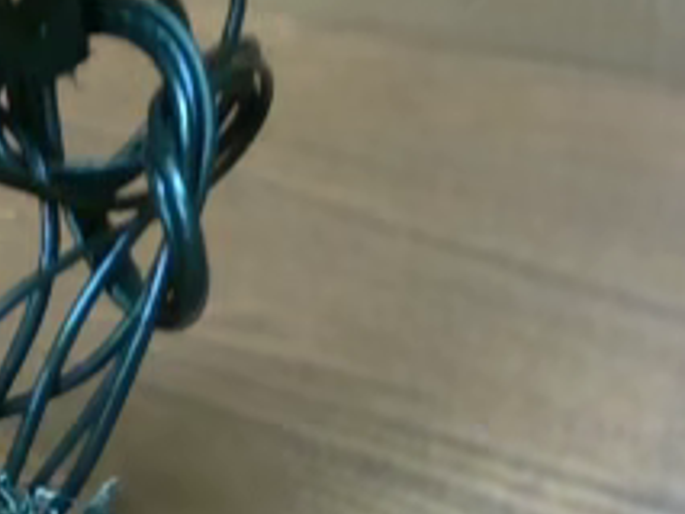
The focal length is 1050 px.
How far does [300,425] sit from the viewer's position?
1.502ft

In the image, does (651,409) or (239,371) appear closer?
(651,409)

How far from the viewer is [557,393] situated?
46.2cm

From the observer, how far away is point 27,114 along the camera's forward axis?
0.26m

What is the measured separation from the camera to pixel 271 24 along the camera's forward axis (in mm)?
738

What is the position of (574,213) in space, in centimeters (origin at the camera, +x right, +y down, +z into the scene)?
(10.6, -2.2, 54.5)

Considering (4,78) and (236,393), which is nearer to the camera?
(4,78)

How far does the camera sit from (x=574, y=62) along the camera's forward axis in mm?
645

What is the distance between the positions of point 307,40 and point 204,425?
1.105 feet

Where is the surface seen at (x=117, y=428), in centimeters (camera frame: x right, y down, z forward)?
(-10.1, 7.8, 46.5)

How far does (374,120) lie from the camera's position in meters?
0.63

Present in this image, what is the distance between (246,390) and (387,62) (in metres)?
0.28

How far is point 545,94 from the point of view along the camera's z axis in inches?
24.63

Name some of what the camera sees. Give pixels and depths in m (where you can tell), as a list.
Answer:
- desk [660, 403]: 0.453 m
- cables [127, 181]

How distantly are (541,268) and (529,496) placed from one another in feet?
0.41

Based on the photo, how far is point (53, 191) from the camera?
0.27m

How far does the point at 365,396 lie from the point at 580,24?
0.28m

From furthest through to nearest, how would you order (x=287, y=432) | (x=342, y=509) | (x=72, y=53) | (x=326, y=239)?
(x=326, y=239) > (x=287, y=432) > (x=342, y=509) > (x=72, y=53)
